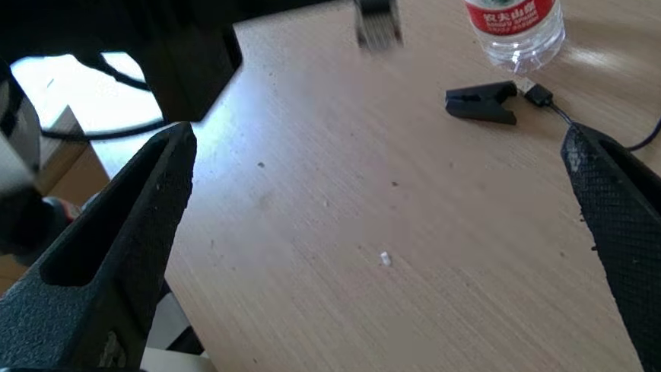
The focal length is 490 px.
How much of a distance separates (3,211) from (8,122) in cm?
47.0

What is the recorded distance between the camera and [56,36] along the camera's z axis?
0.568 ft

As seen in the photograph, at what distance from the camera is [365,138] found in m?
0.453

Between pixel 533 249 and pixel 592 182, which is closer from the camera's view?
pixel 592 182

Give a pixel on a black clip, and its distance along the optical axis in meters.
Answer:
(483, 103), 0.382 meters

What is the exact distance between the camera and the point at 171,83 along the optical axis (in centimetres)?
18.8

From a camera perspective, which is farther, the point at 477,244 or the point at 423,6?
the point at 423,6

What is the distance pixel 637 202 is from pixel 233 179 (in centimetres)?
45.9

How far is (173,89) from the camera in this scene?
0.190 meters

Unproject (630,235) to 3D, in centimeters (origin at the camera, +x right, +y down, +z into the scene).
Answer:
(5.6, 0.9, 9.2)

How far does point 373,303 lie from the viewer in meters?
0.398

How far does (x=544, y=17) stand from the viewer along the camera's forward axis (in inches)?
13.14

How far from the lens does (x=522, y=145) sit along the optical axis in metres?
0.377

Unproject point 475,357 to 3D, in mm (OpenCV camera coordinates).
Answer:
(100, 118, 348)

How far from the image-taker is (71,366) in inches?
2.49

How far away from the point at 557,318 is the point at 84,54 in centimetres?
31.5

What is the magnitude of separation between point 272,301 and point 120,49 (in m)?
0.311

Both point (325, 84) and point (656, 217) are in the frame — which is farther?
point (325, 84)
